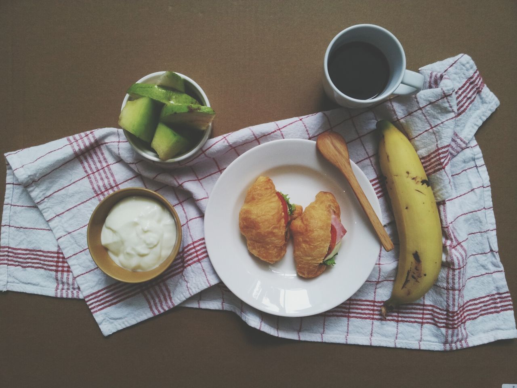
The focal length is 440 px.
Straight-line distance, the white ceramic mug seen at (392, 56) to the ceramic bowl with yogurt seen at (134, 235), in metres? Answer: 0.326 metres.
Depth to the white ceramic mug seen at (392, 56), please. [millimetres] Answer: 450 millimetres.
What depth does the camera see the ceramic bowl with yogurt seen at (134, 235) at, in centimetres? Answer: 45.3 centimetres.
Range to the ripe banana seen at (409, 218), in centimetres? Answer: 46.6 centimetres.
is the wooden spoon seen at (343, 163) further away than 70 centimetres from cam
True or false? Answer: False.
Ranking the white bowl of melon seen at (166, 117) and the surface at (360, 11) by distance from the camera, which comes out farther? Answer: The surface at (360, 11).
